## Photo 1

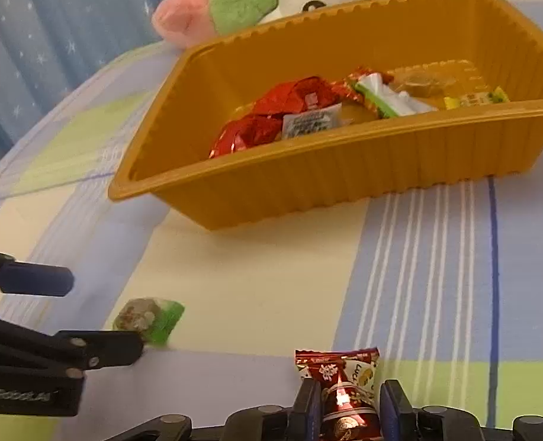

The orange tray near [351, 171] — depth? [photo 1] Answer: 0.238m.
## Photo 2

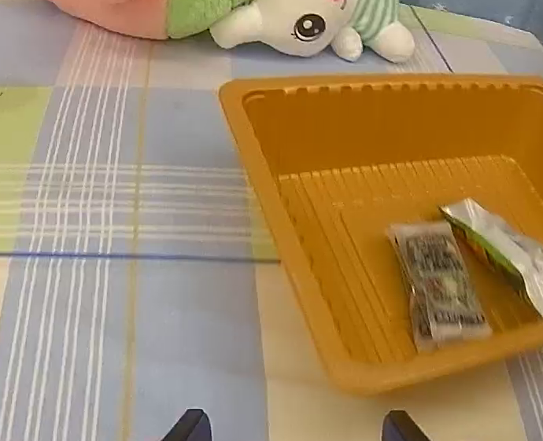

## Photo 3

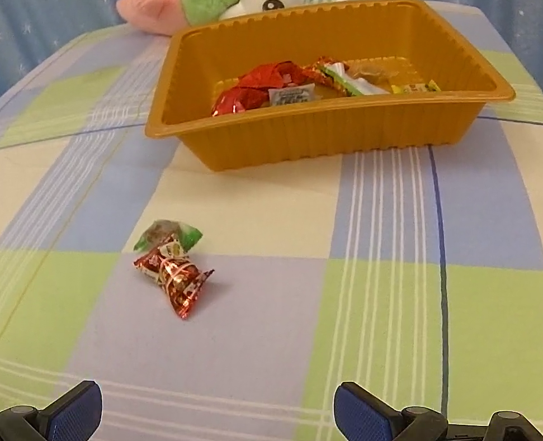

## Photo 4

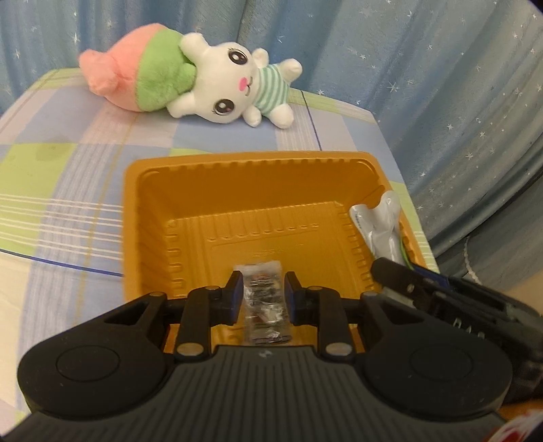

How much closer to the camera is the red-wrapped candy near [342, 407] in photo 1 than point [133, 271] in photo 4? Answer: 0.026m.
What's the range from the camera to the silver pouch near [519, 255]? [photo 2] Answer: 0.344m.
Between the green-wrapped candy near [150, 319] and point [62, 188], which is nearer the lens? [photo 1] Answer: The green-wrapped candy near [150, 319].
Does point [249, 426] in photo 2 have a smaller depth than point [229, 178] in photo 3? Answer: Yep.
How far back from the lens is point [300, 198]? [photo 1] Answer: 0.260m.
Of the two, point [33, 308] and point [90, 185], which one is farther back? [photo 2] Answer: Point [90, 185].
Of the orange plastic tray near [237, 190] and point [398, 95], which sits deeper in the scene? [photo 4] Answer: Point [398, 95].
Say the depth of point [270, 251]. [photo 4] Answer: 0.264m.
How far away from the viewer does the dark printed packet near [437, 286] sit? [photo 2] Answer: 0.330m.
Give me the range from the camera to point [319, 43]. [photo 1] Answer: 0.363m.
